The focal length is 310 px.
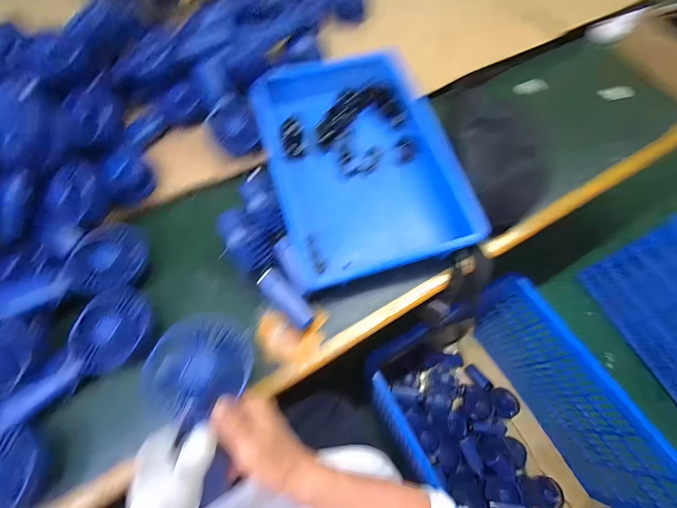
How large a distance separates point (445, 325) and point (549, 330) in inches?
12.05

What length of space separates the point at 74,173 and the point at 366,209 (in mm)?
391

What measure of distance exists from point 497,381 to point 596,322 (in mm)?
500

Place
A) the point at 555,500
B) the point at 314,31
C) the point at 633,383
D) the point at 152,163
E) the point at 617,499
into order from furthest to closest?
1. the point at 633,383
2. the point at 555,500
3. the point at 617,499
4. the point at 314,31
5. the point at 152,163

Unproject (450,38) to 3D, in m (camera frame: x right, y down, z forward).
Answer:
(0.241, -0.463, 0.666)

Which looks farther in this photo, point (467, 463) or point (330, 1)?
point (467, 463)

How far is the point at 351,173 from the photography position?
49.7 cm

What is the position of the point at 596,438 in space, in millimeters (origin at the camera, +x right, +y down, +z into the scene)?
(645, 460, 769)

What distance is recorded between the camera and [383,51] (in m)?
0.551

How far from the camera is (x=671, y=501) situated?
0.639m

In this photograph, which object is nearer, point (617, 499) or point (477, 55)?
point (477, 55)

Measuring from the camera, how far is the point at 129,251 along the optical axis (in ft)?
1.372

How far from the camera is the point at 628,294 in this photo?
1.057 meters

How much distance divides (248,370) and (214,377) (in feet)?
0.100

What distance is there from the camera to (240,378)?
0.290m

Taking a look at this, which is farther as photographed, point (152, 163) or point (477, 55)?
point (477, 55)

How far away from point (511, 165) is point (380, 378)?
498 millimetres

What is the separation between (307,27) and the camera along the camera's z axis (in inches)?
23.24

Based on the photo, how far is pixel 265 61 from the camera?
530 mm

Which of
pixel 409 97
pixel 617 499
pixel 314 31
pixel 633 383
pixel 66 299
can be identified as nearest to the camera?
pixel 66 299

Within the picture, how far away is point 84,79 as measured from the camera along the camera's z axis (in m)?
0.439

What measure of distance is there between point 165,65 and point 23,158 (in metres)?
0.242

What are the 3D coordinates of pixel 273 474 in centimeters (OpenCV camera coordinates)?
(-5.9, 20.0, 28.0)
